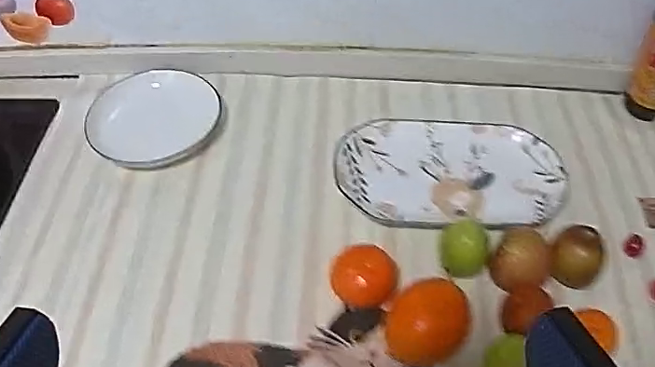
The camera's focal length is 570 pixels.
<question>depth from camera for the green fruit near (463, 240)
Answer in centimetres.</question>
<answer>about 53.7 centimetres</answer>
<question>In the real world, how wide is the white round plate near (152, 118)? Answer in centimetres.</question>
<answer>about 18.0 centimetres</answer>
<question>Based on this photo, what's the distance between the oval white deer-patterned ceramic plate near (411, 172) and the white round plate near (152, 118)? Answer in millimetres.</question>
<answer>about 337 millimetres</answer>
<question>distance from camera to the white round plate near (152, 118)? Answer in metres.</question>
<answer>about 0.733 metres</answer>
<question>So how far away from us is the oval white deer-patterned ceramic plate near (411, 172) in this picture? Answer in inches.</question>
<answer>about 25.8 inches</answer>
